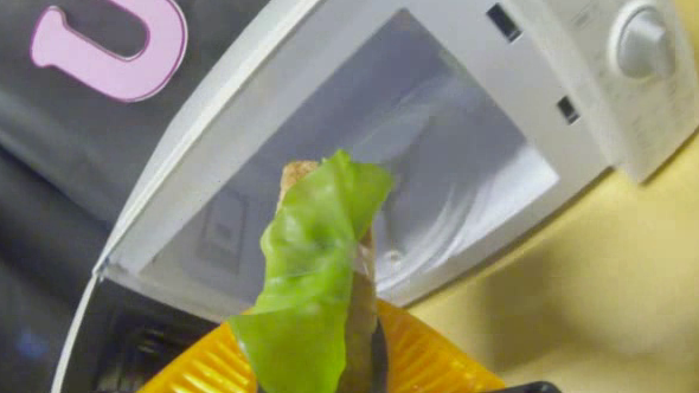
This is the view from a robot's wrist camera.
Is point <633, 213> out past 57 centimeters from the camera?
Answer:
no
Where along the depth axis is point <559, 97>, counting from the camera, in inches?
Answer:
About 8 inches from the camera.
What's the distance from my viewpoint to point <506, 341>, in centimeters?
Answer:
Maybe 27 centimeters.
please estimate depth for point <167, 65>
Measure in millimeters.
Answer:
The depth is 558 millimeters.
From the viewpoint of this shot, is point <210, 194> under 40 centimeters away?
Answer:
yes
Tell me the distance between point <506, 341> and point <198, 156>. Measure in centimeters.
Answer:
I'd say 27 centimeters.
